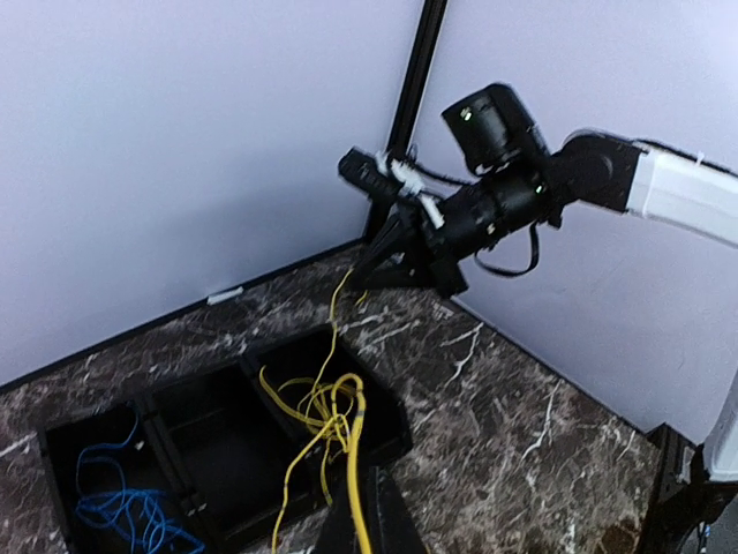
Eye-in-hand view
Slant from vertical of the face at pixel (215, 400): 2°
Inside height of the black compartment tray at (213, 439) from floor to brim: 3.1 inches
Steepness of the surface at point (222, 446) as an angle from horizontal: 0°
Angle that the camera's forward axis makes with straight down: 56°
